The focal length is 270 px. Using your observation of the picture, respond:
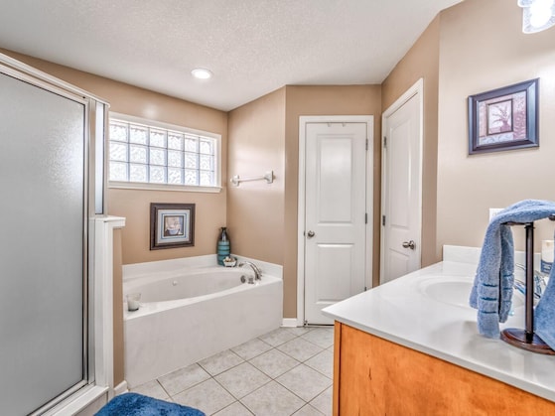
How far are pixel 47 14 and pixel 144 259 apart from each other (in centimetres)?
201

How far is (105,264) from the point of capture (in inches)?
58.1

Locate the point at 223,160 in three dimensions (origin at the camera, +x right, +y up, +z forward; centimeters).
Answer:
(-67, 59, 333)

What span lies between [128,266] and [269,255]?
4.52ft

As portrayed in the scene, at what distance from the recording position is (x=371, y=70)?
7.77 ft

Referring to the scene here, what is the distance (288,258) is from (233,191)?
112 centimetres

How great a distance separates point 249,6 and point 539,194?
1.81 meters

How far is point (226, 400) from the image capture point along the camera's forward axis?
166 cm

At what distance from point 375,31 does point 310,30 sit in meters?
0.44

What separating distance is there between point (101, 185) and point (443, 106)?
6.73ft

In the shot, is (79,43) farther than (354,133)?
No

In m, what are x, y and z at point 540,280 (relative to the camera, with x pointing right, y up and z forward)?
(0.91, -0.25, 0.97)

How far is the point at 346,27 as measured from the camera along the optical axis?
1.81 meters

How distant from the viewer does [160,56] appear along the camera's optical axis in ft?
6.87

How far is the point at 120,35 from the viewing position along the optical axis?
1.82m

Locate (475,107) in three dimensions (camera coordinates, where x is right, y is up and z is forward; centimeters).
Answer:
(106, 54, 148)

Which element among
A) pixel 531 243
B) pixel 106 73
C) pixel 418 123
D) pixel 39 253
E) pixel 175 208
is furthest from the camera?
pixel 175 208

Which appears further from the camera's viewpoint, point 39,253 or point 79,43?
point 79,43

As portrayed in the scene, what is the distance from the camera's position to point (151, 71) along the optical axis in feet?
7.65

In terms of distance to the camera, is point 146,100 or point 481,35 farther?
point 146,100

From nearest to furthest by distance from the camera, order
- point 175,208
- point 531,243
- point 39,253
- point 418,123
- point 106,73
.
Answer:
point 531,243 < point 39,253 < point 418,123 < point 106,73 < point 175,208

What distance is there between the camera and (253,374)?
191 cm

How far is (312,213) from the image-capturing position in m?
2.68
